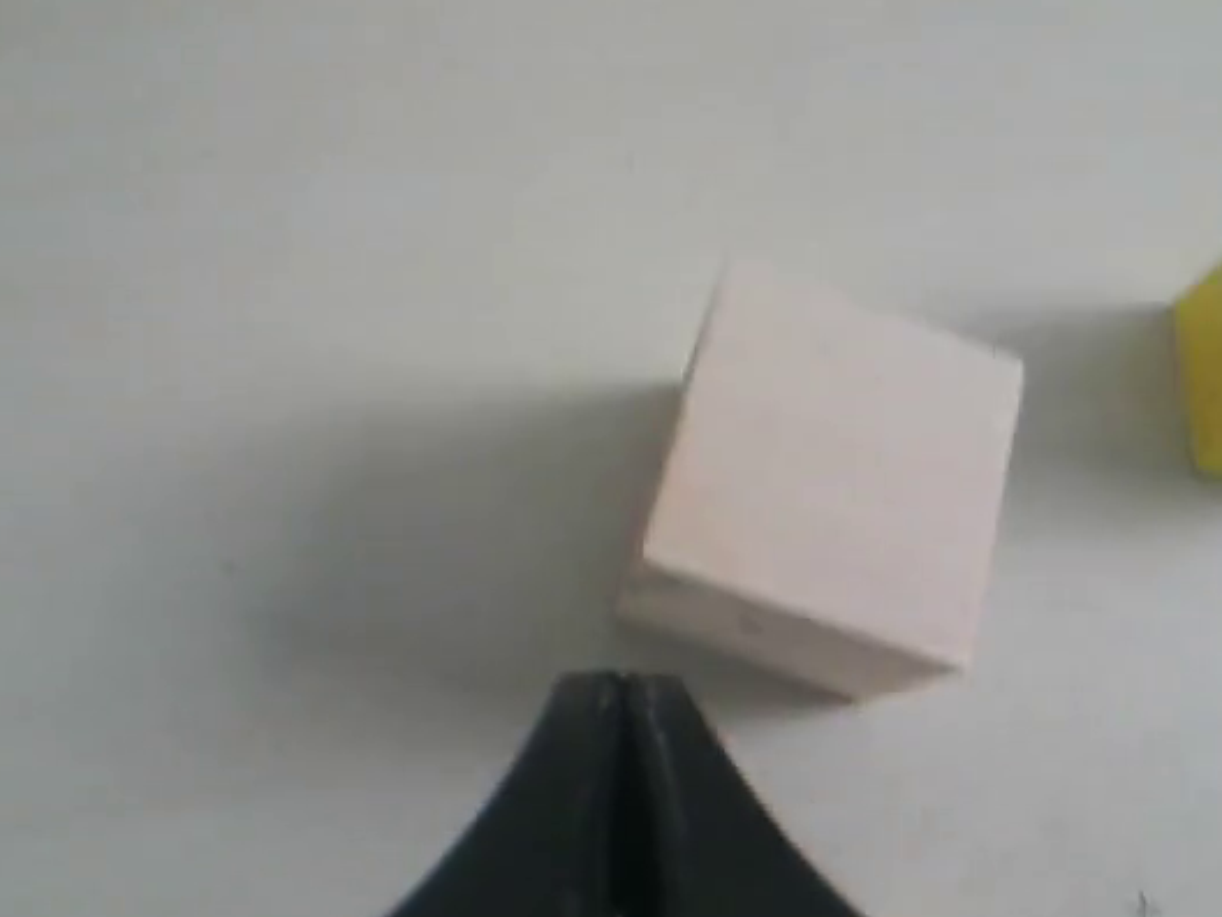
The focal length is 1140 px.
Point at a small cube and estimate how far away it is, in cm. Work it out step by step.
Location: (818, 543)
Endpoints: (674, 437), (991, 547)
Size in the image = √((991 - 674)² + (547 - 437)²) = 336 px
Real size ≈ 7.9 cm
Distance = focal length · real size / size in the image = 1140 · 7.9 / 336 = 26.8 cm
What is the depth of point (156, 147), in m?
0.368
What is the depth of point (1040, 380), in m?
0.374
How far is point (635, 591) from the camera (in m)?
0.301
